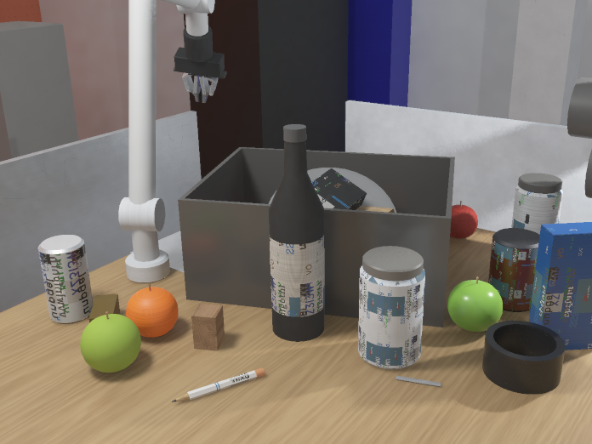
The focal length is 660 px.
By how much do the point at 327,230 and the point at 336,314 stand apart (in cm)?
13.7

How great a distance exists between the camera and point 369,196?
3.711ft

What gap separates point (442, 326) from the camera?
96.9 cm

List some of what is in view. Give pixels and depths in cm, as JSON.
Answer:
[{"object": "bottle", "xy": [297, 247], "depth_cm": 88.6}, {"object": "block", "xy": [207, 327], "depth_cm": 90.9}, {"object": "jar", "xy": [391, 307], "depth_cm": 83.4}]

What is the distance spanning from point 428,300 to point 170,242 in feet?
1.760

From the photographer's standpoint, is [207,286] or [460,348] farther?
[207,286]

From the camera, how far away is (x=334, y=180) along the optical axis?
1071 millimetres

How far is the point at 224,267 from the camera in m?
1.020

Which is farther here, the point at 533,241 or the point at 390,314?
the point at 533,241

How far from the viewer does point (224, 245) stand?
1005 millimetres

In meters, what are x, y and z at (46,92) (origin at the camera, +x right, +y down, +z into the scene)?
(-0.892, -0.464, 2.342)

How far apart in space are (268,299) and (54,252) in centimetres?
32.4

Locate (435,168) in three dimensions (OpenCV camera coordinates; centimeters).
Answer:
(24.7, -9.5, 118.5)

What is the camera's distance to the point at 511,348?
899 millimetres

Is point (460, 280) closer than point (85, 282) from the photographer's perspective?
No

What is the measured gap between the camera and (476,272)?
3.722 feet

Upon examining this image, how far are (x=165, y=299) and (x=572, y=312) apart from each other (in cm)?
55.2

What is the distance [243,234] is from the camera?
991 millimetres
